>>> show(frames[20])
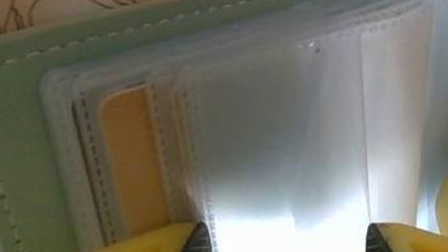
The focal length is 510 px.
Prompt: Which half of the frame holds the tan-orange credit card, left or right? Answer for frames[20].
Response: left

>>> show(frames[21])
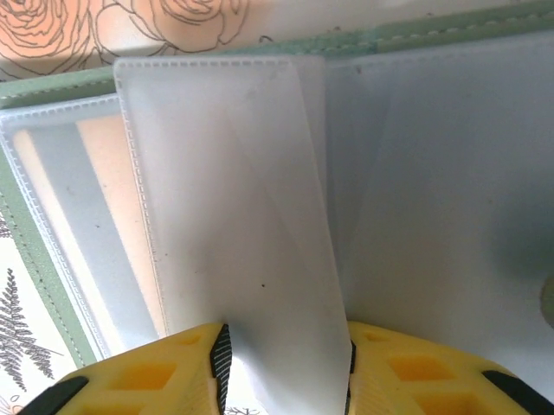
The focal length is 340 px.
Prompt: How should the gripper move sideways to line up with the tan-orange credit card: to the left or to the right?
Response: left

